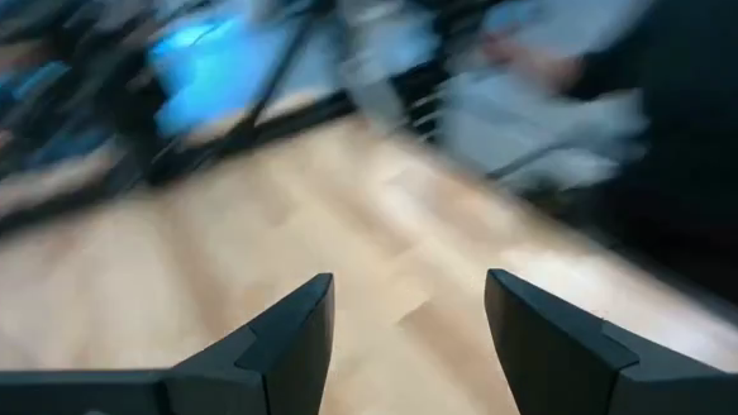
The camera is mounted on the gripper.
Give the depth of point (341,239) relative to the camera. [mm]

~569 mm.

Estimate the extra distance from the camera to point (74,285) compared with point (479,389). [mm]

~206 mm.

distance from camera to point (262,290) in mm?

~506 mm.

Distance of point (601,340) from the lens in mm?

~66 mm.

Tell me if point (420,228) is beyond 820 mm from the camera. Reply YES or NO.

NO.

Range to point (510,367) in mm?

~90 mm.

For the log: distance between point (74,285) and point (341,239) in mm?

~381 mm.

